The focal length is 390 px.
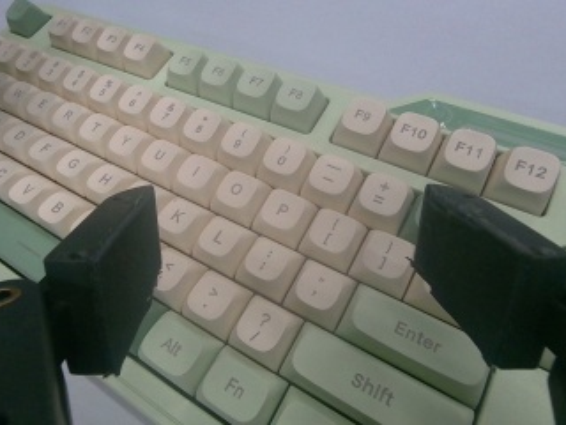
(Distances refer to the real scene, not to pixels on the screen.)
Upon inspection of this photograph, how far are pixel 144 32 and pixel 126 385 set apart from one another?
16.0 centimetres

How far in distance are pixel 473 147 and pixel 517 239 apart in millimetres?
70

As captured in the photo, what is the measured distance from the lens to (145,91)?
166 mm

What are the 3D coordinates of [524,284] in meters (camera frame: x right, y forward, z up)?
(0.040, 0.067, -0.012)

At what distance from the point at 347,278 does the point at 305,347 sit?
2.5cm

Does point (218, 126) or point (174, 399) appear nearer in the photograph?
point (174, 399)

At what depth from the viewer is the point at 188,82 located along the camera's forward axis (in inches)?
6.67

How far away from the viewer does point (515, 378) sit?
106mm

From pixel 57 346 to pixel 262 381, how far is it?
6.2 cm

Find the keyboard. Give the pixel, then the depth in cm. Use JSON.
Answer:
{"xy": [241, 133], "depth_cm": 14.9}

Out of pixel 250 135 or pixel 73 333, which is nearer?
pixel 73 333

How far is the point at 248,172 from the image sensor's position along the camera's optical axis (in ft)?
0.483

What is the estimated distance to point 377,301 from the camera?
11.7cm

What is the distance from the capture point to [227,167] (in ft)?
0.494

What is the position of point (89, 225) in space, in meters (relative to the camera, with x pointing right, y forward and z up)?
(-0.040, 0.078, -0.003)

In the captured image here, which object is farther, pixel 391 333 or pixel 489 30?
pixel 489 30

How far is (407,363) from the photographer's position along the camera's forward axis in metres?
0.109

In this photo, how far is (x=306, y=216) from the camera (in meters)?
0.132
